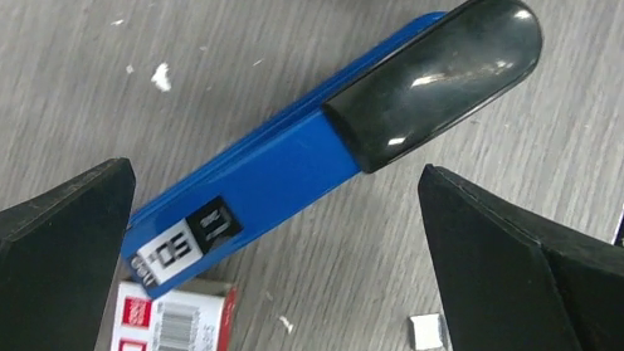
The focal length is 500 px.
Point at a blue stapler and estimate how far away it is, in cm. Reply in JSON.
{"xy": [448, 63], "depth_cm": 13.3}
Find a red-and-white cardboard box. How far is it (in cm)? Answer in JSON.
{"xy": [171, 339], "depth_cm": 17.2}
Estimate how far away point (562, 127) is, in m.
0.195
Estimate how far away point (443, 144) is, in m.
0.193
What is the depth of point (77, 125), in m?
0.189
